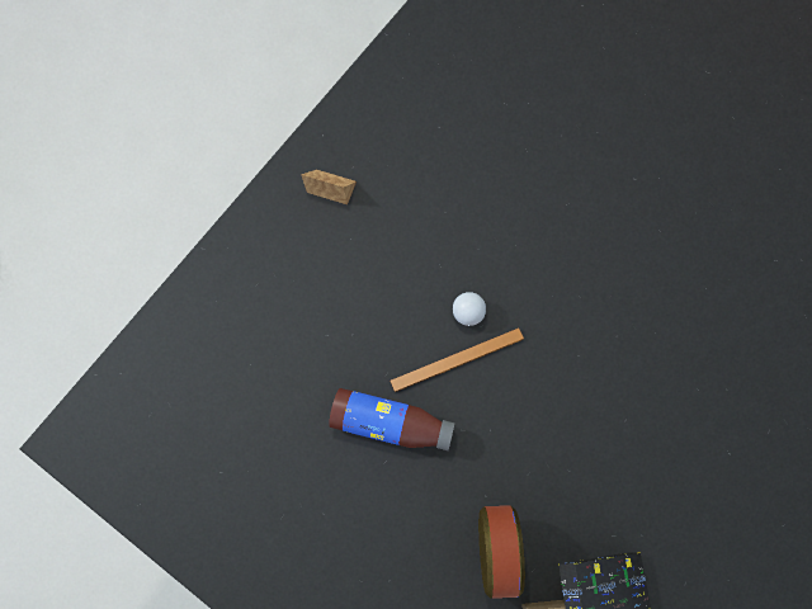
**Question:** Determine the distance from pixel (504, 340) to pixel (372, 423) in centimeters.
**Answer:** approx. 17.9 centimeters

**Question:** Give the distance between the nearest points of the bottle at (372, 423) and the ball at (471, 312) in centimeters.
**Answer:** approx. 10.7 centimeters

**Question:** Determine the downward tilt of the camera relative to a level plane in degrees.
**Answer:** approx. 72°

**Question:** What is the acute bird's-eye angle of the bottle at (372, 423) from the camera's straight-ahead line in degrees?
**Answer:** approx. 72°

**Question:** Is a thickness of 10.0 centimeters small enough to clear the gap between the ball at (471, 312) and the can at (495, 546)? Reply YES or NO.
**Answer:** YES

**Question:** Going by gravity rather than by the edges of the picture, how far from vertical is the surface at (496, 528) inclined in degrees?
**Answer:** approx. 60°

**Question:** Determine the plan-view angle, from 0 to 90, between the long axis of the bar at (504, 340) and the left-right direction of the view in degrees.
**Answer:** approx. 22°

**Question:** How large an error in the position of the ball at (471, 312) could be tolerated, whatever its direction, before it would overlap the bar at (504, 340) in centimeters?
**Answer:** approx. 2.2 centimeters

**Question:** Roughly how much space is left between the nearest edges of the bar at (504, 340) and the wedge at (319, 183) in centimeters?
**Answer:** approx. 22.5 centimeters

